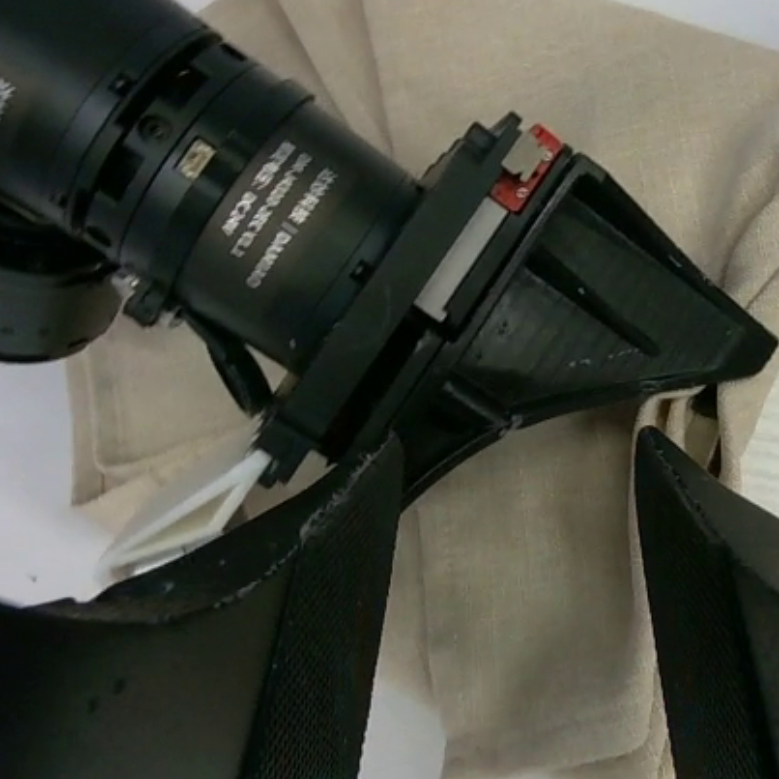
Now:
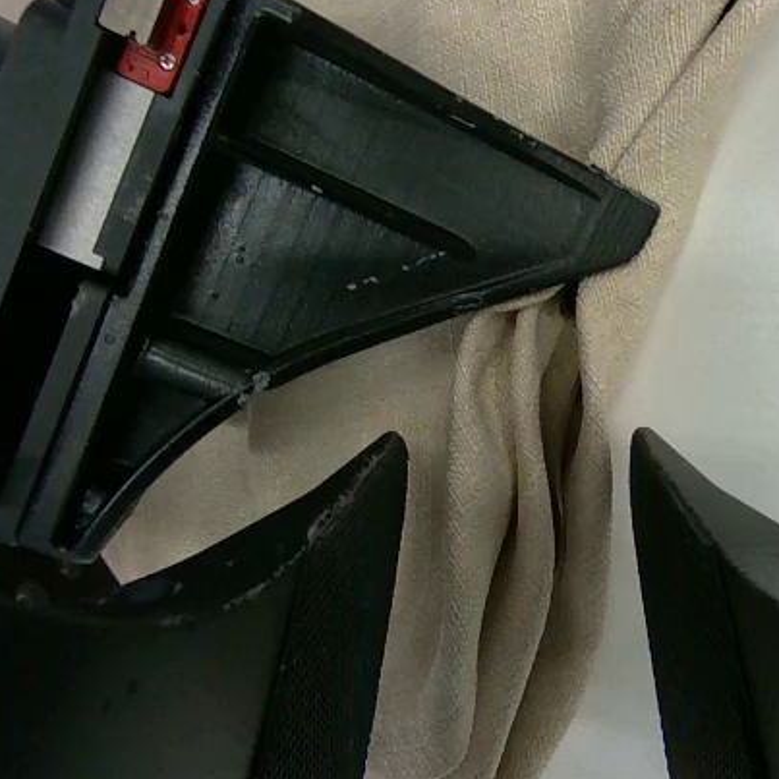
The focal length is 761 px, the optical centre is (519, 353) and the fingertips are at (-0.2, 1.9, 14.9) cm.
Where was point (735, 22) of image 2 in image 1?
out of view
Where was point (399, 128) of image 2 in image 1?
[627, 259]
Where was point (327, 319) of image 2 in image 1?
[552, 385]
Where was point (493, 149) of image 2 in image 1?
[684, 283]
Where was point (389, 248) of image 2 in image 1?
[603, 340]
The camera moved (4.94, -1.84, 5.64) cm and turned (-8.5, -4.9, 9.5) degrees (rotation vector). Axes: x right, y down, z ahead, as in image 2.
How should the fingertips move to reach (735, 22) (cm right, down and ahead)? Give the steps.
In image 1: out of view, so can't triangulate
Estimated depth: about 15.3 cm
Right of the camera = (x - centre x) * depth / focal length = (735 - 519) * 15.3 / 761 = 4.3 cm
Down from the camera = (y - centre y) * depth / focal length = (22 - 353) * 15.3 / 761 = -6.7 cm
From the fingertips = (right, down, depth) - fingertips = (4.3, -6.7, 15.3) - (-0.2, 1.9, 14.9) = (4.5, -8.6, 0.4) cm
Between the fingers? no
